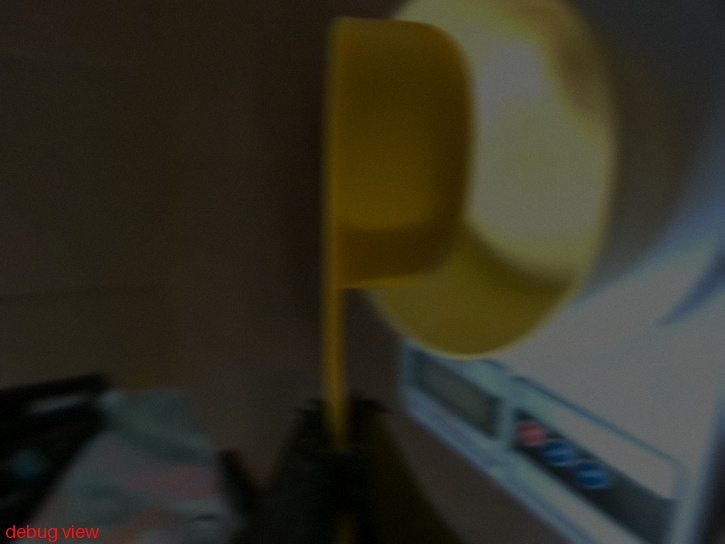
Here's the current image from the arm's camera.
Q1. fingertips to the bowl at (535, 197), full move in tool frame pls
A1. 0.075 m to the right, 0.022 m up, 0.100 m forward.

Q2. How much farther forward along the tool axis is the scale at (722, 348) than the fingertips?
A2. Around 0.049 m.

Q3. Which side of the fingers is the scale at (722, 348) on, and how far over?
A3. 0.117 m to the right.

